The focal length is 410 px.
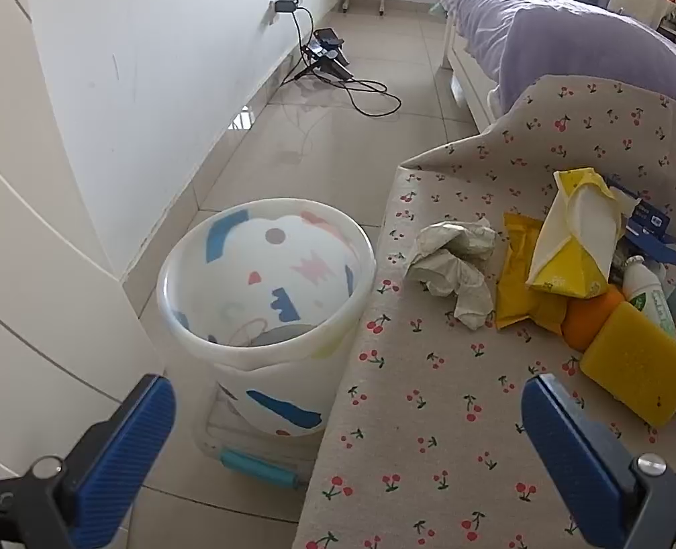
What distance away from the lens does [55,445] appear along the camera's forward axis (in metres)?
0.305

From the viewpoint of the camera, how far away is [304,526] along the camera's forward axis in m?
0.199

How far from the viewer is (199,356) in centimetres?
28.7

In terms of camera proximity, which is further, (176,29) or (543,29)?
(176,29)

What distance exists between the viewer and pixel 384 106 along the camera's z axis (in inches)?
51.04

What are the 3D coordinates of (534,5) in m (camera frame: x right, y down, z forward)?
(0.228, -0.312, 0.366)

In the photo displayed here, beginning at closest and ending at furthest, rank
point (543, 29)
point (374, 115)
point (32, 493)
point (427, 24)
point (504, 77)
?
point (32, 493) → point (543, 29) → point (504, 77) → point (374, 115) → point (427, 24)

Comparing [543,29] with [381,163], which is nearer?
[543,29]

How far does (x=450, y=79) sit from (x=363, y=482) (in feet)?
5.529

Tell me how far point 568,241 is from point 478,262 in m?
0.077

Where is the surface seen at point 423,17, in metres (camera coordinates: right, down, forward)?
(0.606, -1.832, 2.487)

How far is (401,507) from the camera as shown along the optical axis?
0.205 meters

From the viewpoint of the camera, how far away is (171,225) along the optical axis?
30.25 inches

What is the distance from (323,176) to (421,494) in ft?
2.828

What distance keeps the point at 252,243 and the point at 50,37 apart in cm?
36.9

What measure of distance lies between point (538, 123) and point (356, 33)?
6.642 ft

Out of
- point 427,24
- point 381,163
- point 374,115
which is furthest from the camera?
point 427,24

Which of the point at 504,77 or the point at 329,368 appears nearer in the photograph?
the point at 329,368

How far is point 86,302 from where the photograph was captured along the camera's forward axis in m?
0.382

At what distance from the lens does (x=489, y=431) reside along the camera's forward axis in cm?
23.8

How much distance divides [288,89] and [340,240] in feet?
3.911

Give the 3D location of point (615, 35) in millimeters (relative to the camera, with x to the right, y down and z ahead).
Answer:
(301, -257, 316)

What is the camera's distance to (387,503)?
207 mm
